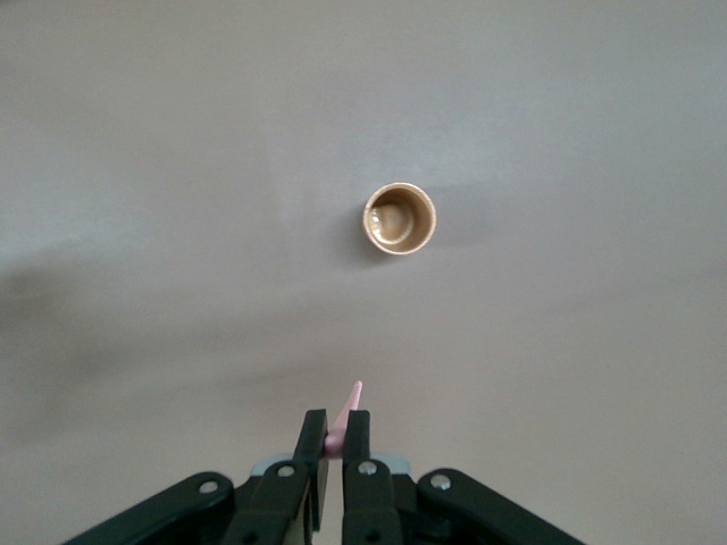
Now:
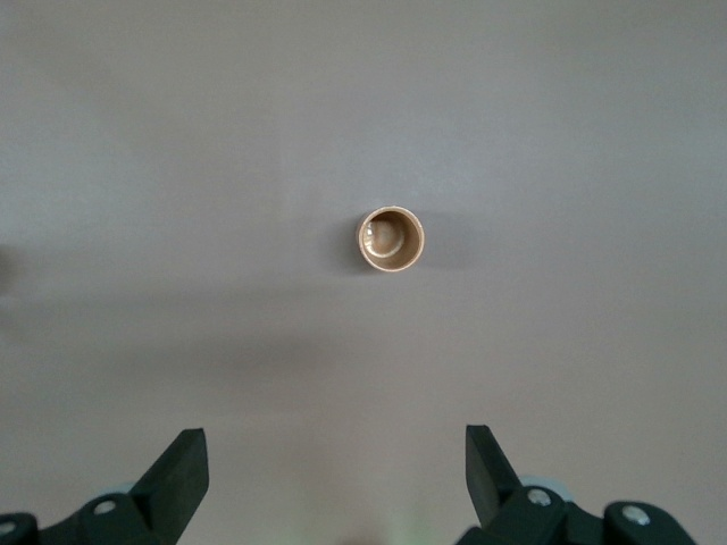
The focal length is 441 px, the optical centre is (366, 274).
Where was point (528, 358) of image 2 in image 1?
[570, 325]
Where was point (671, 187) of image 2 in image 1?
[697, 114]
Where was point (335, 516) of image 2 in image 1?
hidden
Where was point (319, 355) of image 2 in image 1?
[345, 359]
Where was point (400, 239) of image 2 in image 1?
[409, 220]
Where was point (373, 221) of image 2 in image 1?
[377, 206]
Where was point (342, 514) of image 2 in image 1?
hidden
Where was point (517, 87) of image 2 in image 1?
[507, 37]
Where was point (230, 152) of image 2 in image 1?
[215, 161]
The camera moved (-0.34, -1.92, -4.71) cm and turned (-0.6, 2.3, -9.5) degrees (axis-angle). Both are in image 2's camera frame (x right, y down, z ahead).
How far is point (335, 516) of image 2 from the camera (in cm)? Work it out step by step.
Match in image 1: hidden, so can't triangulate
Depth: about 73.0 cm
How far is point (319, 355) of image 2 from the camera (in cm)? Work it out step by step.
Match in image 1: (345, 359)
Lens distortion: small
Corrected for the turn = (345, 359) rotated by (0.6, -2.3, 9.5) degrees = (314, 348)
Parallax in y = 348 - 355 = -7 px, too small to triangulate
Depth: about 69.1 cm
